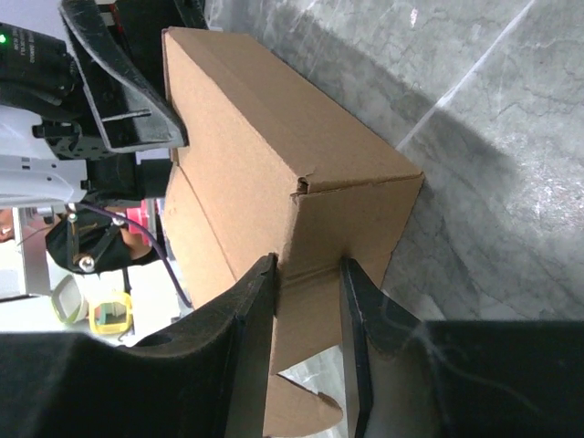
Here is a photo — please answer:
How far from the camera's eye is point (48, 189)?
1.740 ft

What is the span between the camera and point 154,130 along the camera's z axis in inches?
10.67

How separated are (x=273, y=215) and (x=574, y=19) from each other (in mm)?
100

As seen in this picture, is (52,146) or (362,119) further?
(52,146)

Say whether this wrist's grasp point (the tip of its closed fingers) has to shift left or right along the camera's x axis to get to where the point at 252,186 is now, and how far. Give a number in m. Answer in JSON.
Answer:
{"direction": "left", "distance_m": 0.022}

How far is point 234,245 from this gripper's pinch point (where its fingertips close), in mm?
49

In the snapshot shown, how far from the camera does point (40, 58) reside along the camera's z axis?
331 millimetres

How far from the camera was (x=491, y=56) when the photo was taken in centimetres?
10.7

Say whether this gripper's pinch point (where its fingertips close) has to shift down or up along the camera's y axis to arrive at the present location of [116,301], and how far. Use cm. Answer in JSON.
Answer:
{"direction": "down", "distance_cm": 61.7}

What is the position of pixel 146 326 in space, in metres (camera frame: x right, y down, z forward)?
(-1.100, 0.816, 3.112)

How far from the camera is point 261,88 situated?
0.593ft

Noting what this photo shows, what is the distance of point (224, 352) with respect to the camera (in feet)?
0.232

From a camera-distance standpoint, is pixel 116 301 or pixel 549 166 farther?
pixel 116 301

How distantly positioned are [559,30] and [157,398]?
11.2 centimetres

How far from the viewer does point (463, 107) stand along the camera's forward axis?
0.118 meters

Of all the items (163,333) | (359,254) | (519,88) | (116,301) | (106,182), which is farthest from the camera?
(116,301)

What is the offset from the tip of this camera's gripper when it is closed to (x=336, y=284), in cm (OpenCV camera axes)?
(1.0, 0.7, 0.4)

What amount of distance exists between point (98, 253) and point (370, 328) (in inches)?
65.85

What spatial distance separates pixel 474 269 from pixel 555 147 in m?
0.045

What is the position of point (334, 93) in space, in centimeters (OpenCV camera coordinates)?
(2.1, -6.1, 19.1)

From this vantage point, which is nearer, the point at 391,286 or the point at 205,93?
the point at 391,286

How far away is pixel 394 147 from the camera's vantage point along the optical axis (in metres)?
0.152

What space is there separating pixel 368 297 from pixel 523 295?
0.150 feet

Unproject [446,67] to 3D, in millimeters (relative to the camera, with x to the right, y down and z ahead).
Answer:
(50, -49, 123)

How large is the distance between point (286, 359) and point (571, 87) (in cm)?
13.8

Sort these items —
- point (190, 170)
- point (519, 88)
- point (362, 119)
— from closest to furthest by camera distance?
point (519, 88) < point (362, 119) < point (190, 170)

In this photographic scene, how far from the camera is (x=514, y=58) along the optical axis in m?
0.100
